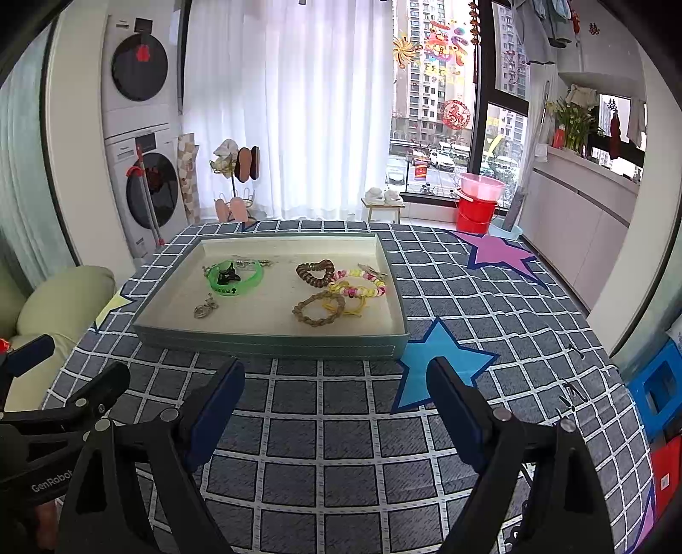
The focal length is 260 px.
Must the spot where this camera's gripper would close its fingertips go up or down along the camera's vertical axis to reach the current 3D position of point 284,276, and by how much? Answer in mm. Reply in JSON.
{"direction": "up", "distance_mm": 56}

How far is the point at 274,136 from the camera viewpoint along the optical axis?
62.24 inches

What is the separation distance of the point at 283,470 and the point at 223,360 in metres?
0.12

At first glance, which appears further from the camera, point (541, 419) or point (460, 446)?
point (541, 419)

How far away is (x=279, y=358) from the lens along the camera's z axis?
241 millimetres

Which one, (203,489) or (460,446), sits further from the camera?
(203,489)

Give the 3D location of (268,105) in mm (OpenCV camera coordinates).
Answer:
(-452, -1279, 1441)

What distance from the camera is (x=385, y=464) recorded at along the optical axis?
0.525 feet

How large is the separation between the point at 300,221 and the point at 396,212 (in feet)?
4.66

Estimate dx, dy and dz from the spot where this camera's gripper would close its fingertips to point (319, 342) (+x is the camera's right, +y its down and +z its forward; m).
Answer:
(-0.013, 0.008, 0.095)

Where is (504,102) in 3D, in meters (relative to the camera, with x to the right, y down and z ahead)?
(1.323, -1.459, 1.304)

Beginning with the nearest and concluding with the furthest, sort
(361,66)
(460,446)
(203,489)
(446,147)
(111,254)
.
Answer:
(460,446)
(203,489)
(111,254)
(361,66)
(446,147)

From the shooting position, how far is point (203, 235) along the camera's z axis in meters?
0.47

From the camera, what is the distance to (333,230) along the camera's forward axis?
1.552 feet

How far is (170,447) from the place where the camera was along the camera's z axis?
5.2 centimetres

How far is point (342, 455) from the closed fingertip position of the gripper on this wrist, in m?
0.09

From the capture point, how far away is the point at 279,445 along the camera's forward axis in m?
0.17

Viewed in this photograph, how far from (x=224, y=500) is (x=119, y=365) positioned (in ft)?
0.39

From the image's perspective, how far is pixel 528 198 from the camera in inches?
62.09

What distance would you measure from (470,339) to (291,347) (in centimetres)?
19.1

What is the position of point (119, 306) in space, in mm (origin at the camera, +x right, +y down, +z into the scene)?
(-320, 23, 296)

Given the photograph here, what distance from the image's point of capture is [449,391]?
0.277 feet

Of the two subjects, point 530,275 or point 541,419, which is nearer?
point 541,419

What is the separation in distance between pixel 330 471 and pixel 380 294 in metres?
0.21

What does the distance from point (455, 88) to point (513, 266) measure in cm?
189.1

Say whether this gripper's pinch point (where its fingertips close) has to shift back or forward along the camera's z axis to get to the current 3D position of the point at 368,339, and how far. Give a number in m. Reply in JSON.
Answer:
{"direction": "forward", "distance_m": 0.093}

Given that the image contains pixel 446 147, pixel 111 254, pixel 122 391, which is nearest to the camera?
pixel 122 391
